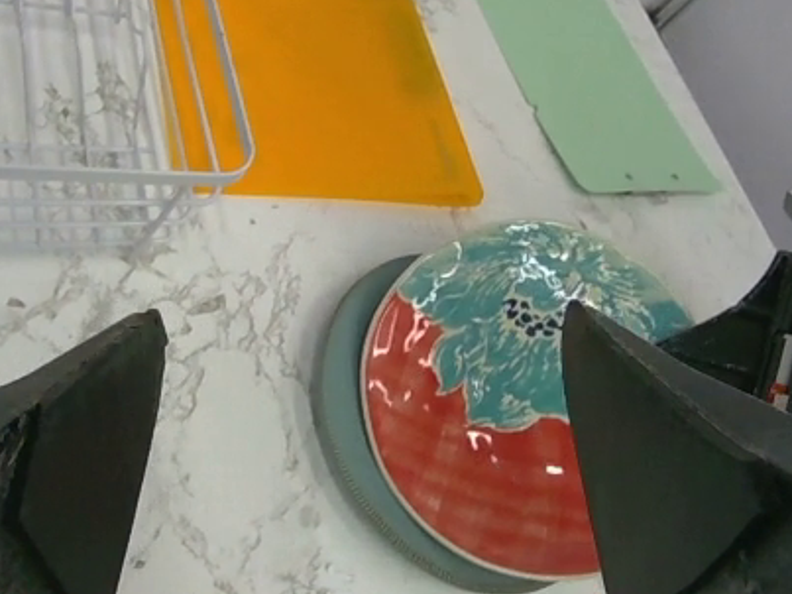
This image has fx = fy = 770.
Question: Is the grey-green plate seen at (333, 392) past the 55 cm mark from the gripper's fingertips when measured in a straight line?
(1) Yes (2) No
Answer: (2) No

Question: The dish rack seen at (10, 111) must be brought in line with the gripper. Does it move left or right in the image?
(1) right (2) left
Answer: (1) right

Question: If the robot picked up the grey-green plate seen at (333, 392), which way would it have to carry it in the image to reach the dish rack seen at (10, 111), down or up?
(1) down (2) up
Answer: (2) up

